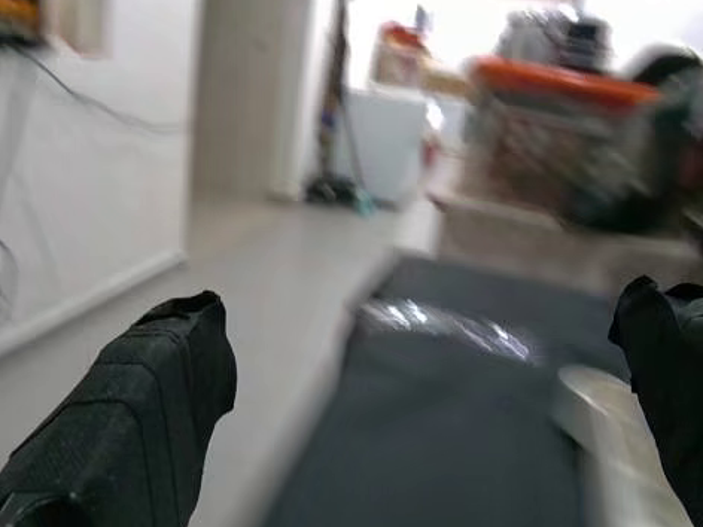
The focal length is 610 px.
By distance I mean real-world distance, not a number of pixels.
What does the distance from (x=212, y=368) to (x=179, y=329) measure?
11 mm

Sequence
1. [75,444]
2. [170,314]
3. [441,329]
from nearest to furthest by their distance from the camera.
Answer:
[75,444] → [170,314] → [441,329]

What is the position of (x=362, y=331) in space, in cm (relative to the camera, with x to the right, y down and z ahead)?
(1.0, 6.1, 54.6)

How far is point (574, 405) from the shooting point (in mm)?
439

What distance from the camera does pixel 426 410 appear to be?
0.446m

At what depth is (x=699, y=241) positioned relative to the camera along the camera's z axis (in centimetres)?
89.4

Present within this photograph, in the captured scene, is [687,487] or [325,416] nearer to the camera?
[687,487]

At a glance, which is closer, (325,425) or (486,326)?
(325,425)

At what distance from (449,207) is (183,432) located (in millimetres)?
1117

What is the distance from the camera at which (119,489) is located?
6.5 cm

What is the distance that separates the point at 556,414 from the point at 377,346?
6.16 inches

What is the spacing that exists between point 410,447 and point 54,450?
0.362 meters

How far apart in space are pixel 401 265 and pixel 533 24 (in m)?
0.788

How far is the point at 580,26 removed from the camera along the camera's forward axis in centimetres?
114.8

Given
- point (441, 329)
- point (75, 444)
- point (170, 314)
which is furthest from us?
point (441, 329)

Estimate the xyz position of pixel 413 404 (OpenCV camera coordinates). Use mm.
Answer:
(46, 105, 449)

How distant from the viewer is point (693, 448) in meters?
0.080

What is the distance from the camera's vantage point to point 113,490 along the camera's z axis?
6.4 centimetres

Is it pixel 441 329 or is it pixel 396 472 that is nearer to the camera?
pixel 396 472

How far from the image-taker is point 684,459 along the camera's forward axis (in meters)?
0.082

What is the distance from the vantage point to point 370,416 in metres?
0.428

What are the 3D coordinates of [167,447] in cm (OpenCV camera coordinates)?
(-2.3, 2.3, 7.7)

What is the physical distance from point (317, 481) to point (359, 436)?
2.08 inches
